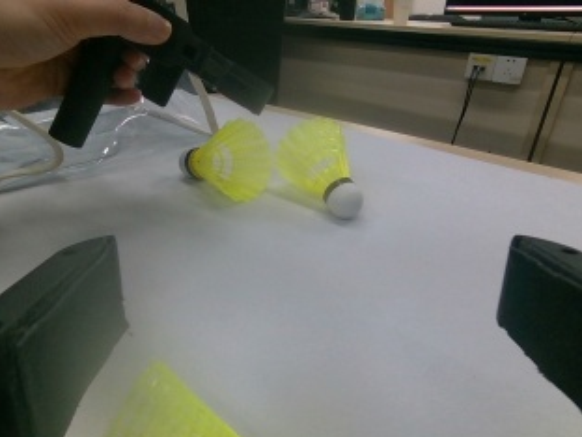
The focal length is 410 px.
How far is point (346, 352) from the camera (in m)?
0.191
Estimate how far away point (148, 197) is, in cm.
33.3
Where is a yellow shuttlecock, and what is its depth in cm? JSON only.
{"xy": [310, 152], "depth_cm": 31.8}
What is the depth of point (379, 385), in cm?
17.4
